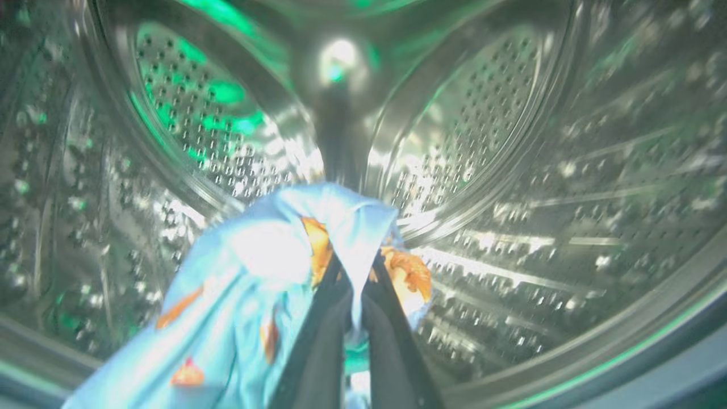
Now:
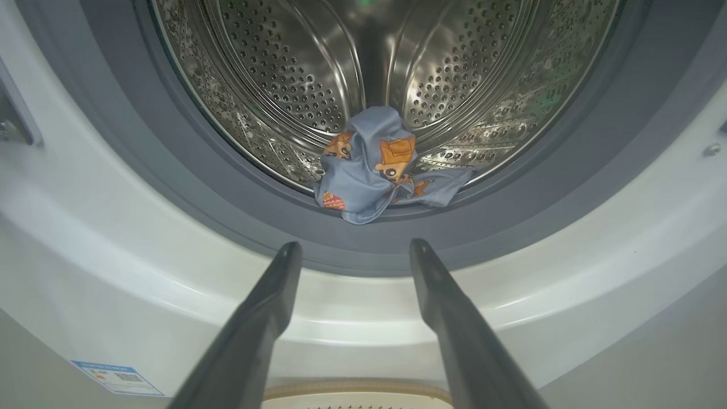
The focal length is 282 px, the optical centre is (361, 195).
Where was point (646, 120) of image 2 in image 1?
out of view
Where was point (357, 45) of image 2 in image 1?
[319, 129]
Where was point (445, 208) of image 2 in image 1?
out of view
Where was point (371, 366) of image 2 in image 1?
out of view
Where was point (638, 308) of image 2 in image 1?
out of view
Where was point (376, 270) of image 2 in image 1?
out of view
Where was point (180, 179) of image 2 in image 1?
out of view
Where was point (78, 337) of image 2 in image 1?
out of view
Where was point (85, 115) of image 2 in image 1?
out of view
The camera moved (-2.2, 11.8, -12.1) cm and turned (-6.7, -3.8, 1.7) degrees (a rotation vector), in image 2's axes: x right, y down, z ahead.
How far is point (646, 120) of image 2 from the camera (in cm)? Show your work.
In image 1: out of view, so can't triangulate
Depth ≈ 14.8 cm
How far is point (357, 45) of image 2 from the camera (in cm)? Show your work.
In image 1: (319, 129)
Lens distortion: small
Without the rotation = (319, 129) rotated by (6.7, 3.8, -1.7) degrees = (334, 95)
Disparity in y = 95 − 45 = 50 px
Pixels from centre = 95 − 195 = -100 px
Depth = (focal length × move down − pixels from centre × move ahead) ÷ disparity = (282 × 11.8 − (-100) × (-12.1)) ÷ 50 = (3327.6 − 1210) ÷ 50 = 2117.6 ÷ 50 = 42.4 cm
